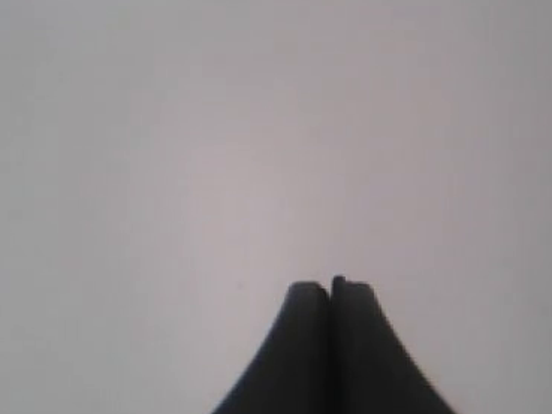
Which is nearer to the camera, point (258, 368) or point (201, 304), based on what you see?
point (258, 368)

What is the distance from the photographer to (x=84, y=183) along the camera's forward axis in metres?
0.365

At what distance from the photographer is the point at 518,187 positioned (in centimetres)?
31.1

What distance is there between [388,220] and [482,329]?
0.060 meters

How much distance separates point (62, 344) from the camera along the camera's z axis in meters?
0.360

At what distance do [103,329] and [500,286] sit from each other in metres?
0.181

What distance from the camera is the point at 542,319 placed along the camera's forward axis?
305mm

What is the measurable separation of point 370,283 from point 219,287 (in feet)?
0.228

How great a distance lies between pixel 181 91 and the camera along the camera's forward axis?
1.170 ft

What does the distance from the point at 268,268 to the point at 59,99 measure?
0.453 feet

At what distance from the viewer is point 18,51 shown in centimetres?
38.2

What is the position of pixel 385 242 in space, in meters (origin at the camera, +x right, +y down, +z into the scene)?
(0.048, 0.016, 0.325)

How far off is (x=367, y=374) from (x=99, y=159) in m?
0.296

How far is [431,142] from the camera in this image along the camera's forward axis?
32.3 cm

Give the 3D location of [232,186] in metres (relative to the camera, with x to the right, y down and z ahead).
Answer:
(-0.020, -0.010, 0.346)

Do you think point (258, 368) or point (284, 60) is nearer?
point (258, 368)

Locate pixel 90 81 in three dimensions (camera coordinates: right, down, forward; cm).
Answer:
(-9.2, -6.3, 37.0)

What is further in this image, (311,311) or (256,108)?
(256,108)

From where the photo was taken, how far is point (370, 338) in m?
0.096

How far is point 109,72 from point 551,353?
0.241 meters

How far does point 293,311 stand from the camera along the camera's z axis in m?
0.106
